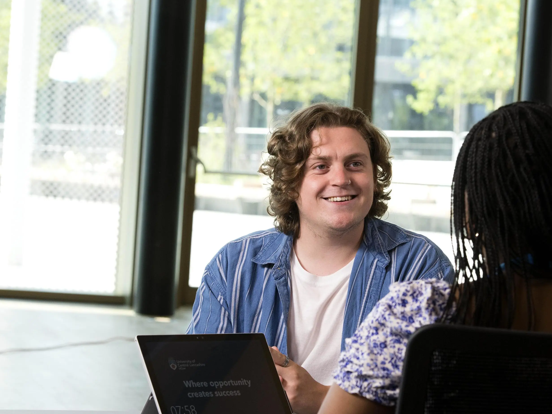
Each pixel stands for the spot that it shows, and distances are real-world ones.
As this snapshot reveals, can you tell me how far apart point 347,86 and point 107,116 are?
175cm

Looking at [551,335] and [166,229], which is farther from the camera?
[166,229]

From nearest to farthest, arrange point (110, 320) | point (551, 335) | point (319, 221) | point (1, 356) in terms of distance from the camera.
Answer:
point (551, 335), point (319, 221), point (1, 356), point (110, 320)

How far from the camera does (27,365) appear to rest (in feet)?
13.7

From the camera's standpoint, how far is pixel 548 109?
99cm

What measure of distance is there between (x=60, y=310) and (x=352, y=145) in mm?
3889

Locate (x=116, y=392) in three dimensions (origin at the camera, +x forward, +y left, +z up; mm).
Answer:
(3823, 740, -860)

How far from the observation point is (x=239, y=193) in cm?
599

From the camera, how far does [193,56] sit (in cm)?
572

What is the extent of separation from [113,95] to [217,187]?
3.18ft

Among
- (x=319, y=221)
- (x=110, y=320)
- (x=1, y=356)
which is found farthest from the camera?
(x=110, y=320)

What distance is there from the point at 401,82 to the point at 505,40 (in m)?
0.87

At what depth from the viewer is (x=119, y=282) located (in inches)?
230

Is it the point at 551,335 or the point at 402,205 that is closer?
the point at 551,335

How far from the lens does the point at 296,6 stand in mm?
5848

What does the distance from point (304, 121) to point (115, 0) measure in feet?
13.1

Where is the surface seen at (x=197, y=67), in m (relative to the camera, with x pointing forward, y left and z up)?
(5.73, 0.55, 0.98)

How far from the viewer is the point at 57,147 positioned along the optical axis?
5794 millimetres

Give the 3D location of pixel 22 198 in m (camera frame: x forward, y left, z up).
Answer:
(5.75, 1.75, 0.06)

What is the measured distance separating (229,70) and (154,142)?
0.82m

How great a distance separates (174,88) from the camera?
5.44m

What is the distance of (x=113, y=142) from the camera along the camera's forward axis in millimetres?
5828
